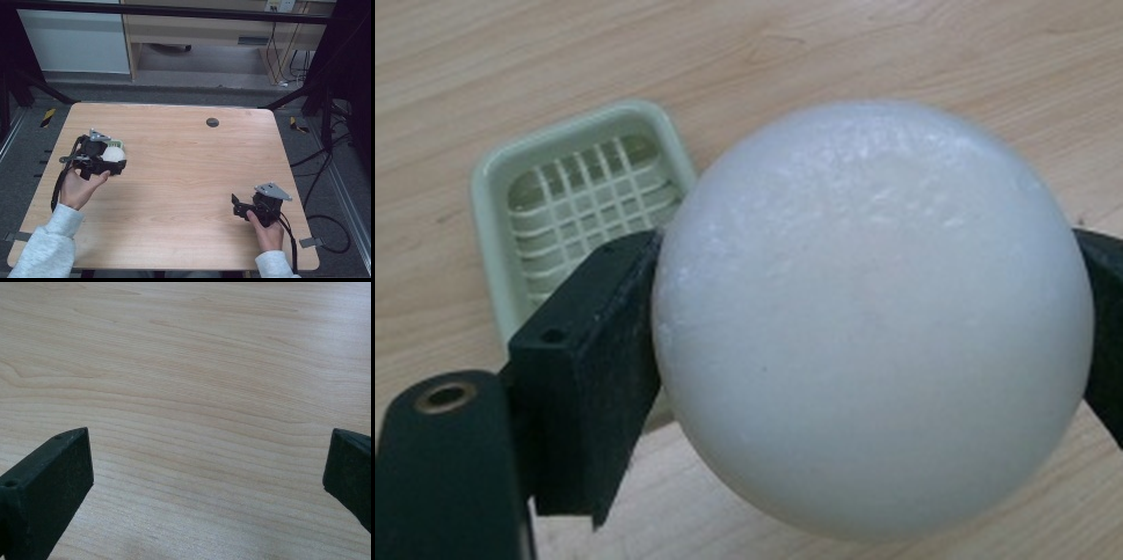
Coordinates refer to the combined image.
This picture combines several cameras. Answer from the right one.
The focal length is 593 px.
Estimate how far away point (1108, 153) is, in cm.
26.9
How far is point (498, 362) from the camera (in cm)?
23.4
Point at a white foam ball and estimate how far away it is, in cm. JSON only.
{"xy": [873, 316], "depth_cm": 7.4}
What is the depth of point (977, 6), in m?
0.309
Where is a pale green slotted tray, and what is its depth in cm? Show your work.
Location: (580, 200)
Endpoints: (483, 258), (671, 118)
Apparent span = sqrt((671 - 483)^2 + (258 - 118)^2) = 234 px
Real span: about 9.0 cm
Depth = focal length * real span / apparent span = 593 * 9.0 / 234 = 22.8 cm
